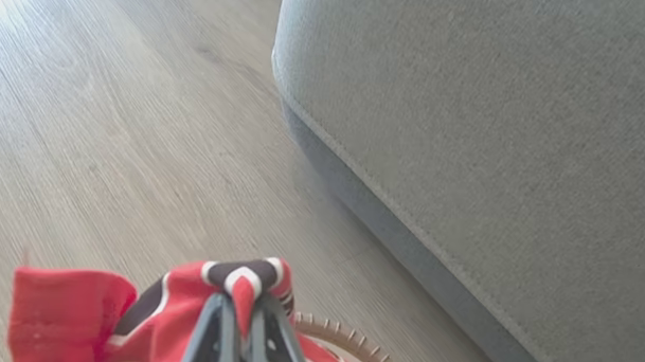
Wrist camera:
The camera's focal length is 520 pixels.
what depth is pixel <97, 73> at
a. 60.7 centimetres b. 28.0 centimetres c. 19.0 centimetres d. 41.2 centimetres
a
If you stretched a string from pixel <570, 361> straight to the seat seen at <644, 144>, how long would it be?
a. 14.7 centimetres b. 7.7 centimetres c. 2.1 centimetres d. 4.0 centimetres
a
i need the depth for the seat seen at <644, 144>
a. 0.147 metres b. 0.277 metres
b
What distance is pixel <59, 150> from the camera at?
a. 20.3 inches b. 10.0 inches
a
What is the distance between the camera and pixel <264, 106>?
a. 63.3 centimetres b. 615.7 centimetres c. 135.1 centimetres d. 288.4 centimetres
a
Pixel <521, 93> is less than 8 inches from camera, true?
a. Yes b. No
b
